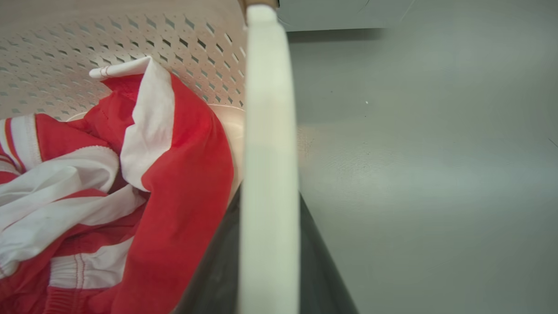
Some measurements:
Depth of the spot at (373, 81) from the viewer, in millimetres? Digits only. 201
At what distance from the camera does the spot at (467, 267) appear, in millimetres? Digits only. 177
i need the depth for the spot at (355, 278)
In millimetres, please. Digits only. 189
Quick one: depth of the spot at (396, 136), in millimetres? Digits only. 194
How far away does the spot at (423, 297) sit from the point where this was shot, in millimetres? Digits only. 180
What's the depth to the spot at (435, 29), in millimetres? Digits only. 206
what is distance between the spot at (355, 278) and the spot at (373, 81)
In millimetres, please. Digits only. 171
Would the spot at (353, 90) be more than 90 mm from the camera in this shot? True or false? true
